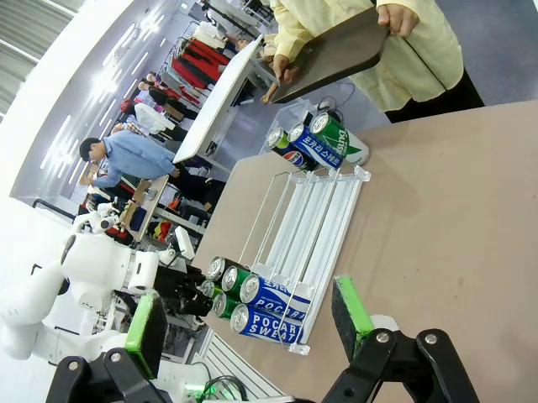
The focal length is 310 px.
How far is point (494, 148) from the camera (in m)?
0.388
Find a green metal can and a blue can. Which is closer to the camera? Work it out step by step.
Green metal can: at (234, 276), depth ≈ 57.1 cm
Blue can: at (261, 293), depth ≈ 49.6 cm
Comparison: 49.6 < 57.1
Closer to the camera: blue can
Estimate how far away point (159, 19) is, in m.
3.898
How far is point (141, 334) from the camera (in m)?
0.096
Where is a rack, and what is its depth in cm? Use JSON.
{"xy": [296, 258], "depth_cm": 66.4}
